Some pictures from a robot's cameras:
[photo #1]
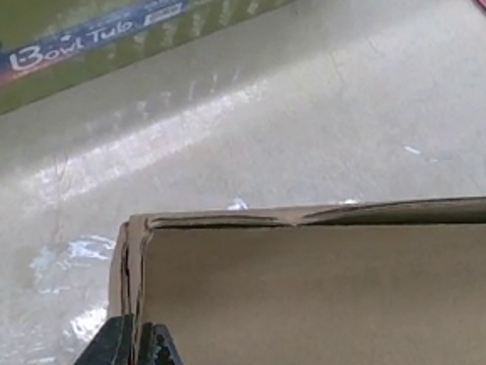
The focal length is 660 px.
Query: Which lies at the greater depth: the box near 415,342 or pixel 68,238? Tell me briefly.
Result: Pixel 68,238, it's more distant.
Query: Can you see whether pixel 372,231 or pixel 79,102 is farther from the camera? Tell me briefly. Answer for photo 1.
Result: The farther one is pixel 79,102.
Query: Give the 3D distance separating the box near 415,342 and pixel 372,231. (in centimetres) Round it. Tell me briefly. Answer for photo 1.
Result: 3 centimeters
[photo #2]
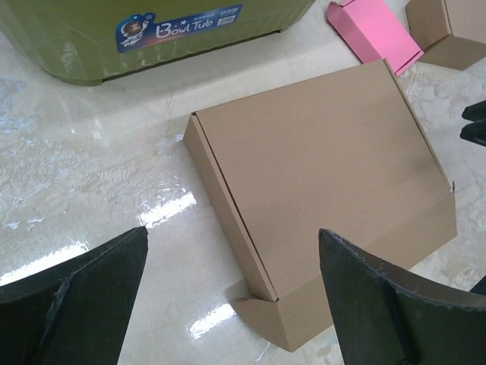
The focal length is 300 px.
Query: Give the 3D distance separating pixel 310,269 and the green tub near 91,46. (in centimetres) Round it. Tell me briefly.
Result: Best guess: 26 centimeters.
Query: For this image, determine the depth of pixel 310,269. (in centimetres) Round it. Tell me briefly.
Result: Roughly 27 centimeters.
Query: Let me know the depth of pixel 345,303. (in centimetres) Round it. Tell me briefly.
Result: Roughly 11 centimeters.
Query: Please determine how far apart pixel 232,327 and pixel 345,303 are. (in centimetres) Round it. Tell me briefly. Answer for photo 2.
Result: They're about 22 centimeters apart.
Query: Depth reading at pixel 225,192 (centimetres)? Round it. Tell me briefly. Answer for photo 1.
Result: The camera is 36 centimeters from pixel 225,192.
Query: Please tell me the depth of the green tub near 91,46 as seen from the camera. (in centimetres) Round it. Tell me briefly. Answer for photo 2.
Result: It's roughly 23 centimeters from the lens.
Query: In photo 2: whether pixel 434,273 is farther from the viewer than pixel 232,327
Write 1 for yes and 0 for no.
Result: 1
